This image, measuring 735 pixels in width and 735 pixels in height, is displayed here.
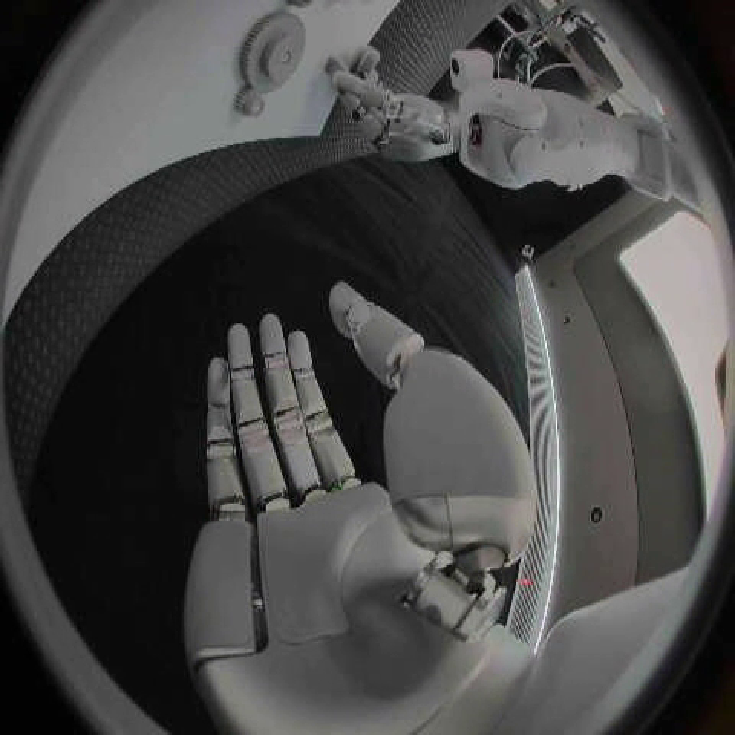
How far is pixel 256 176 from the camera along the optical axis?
19.6cm

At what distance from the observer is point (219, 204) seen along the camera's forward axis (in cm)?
17.3

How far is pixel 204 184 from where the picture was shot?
13.4cm

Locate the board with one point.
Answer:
(107, 170)

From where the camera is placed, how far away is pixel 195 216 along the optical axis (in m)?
0.150

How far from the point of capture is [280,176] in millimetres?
240

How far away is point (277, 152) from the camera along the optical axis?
0.194 metres

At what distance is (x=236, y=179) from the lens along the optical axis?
0.558 feet

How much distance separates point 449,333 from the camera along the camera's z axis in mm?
931
